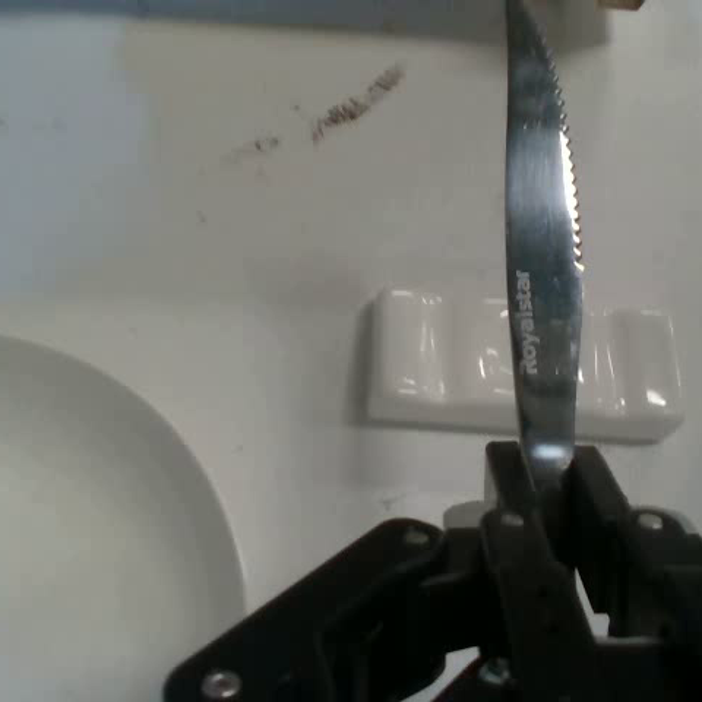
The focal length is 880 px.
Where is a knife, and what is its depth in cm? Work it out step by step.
Position in the image: (540, 262)
Opposite edges: (506, 263), (579, 261)
Apparent size = sqrt((579 - 506)^2 + (263 - 261)^2) = 73 px
Real size ≈ 1.4 cm
Distance from the camera = focal length * real size / apparent size = 880 * 1.4 / 73 = 16.9 cm
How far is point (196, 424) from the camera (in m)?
0.292
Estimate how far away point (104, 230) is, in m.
0.309
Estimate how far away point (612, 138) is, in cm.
34.5
